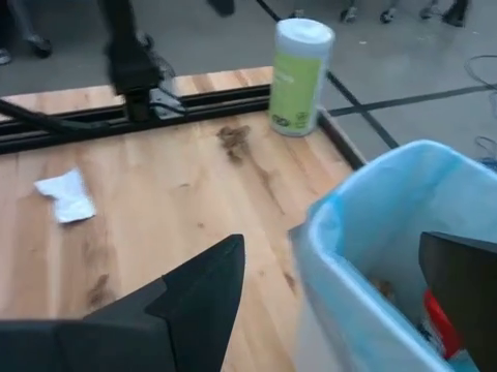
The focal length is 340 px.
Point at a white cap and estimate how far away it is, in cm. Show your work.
Location: (304, 32)
Edge pixels: (276, 38), (333, 38)
Apparent span = 333 − 276 = 57 px
Physical span ≈ 10.5 cm
Depth = focal length × physical span ÷ apparent span = 340 × 10.5 ÷ 57 = 62.6 cm
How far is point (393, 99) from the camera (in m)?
2.403
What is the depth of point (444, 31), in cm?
341.5
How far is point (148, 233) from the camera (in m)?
0.533
